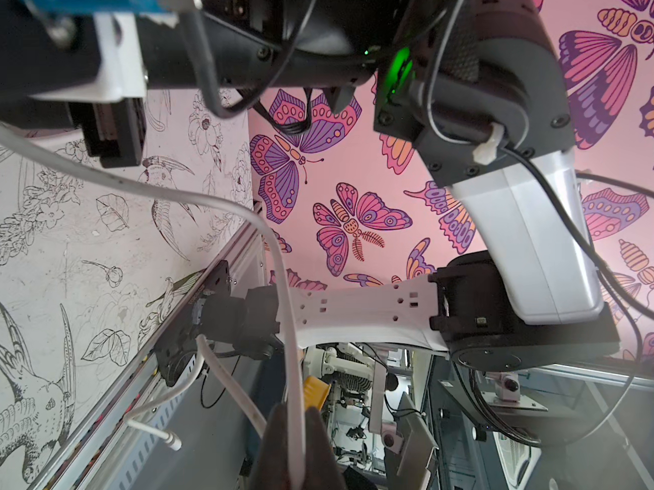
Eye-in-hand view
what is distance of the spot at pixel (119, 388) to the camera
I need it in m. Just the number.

0.338

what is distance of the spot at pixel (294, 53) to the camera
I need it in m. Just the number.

0.133

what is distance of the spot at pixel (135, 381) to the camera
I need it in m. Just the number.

0.363

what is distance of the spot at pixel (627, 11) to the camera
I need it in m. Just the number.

0.506

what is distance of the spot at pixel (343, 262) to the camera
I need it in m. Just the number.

0.767

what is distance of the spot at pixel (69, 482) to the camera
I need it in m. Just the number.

0.287

